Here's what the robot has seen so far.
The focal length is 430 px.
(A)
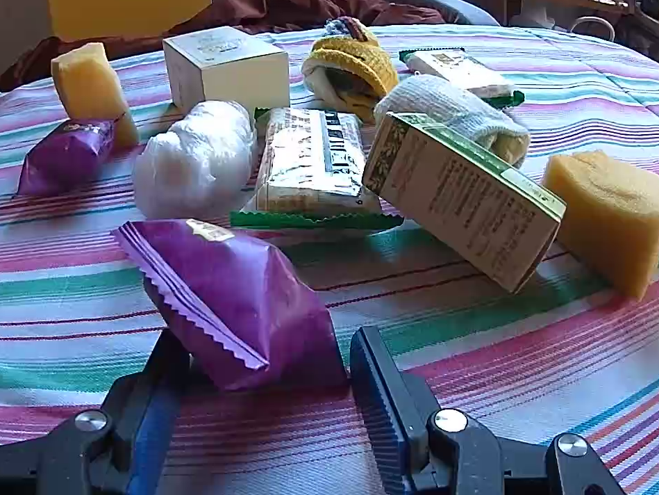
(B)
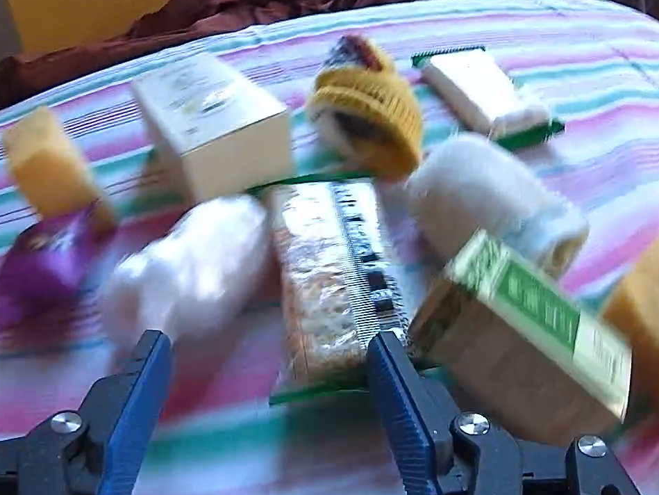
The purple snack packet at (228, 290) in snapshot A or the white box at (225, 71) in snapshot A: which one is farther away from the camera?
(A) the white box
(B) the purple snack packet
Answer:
A
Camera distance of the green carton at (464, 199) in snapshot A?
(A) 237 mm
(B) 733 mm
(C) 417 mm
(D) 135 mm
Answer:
D
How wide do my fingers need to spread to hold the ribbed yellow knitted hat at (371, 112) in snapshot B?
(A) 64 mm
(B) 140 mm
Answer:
A
